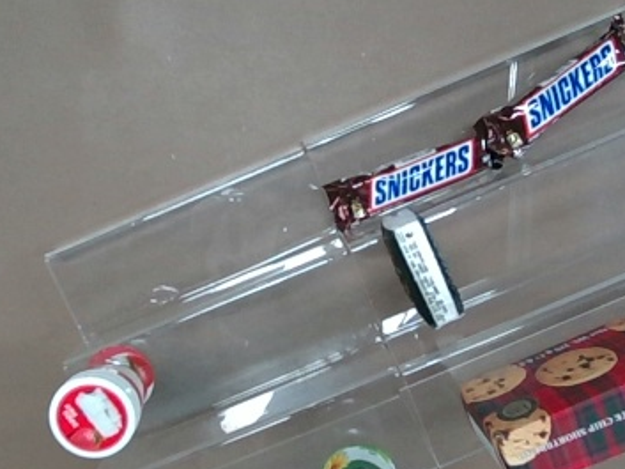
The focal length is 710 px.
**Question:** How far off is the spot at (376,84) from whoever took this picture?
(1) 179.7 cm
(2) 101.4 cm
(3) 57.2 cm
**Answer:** (3)

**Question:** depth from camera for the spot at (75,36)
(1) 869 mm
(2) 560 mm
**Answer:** (2)

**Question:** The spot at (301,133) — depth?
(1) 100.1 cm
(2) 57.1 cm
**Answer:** (2)

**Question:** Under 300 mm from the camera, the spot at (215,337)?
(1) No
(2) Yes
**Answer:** (1)

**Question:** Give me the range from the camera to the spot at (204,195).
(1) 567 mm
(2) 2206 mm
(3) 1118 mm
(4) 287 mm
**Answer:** (1)

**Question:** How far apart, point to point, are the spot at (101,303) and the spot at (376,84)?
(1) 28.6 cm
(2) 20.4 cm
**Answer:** (1)

